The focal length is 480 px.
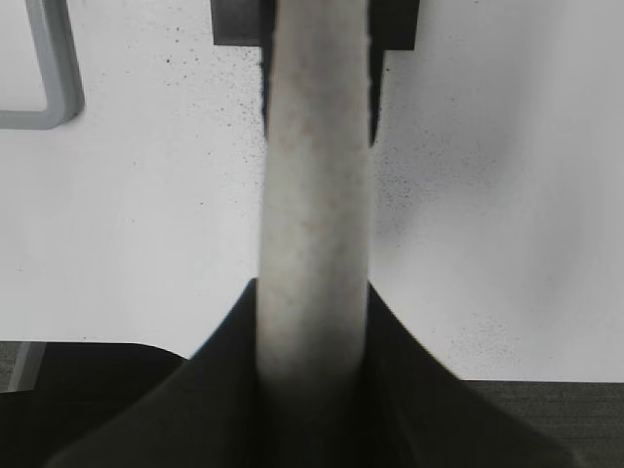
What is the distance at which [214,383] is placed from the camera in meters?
0.076

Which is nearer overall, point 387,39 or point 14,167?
point 387,39

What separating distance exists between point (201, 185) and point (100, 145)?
46 mm

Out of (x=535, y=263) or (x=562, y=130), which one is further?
(x=535, y=263)

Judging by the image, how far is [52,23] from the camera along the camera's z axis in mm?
182

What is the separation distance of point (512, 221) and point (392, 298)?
0.071 m

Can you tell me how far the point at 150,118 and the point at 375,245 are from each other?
0.119 meters

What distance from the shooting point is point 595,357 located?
27.6 cm

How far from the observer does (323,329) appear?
0.087 metres

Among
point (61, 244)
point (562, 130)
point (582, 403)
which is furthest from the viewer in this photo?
point (582, 403)

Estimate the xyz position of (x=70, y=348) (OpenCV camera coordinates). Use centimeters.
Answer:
(-15.5, 8.5, 30.8)

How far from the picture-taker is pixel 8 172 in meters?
0.216

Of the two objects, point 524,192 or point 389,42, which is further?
point 524,192

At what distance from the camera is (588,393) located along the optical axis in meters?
1.261

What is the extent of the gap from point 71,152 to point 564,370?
0.940 ft

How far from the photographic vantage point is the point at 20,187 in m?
0.220

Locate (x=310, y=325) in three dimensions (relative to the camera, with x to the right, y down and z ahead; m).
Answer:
(-0.001, 0.020, 0.087)

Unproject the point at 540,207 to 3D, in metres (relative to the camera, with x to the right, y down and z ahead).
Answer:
(0.106, -0.004, 0.226)

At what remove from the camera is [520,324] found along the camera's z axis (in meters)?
0.263

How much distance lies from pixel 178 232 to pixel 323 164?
0.163 m

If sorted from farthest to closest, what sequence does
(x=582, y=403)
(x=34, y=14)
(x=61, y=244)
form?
(x=582, y=403) → (x=61, y=244) → (x=34, y=14)

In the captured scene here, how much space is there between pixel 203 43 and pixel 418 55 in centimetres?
8.5

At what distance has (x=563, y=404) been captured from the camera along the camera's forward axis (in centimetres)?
127.6
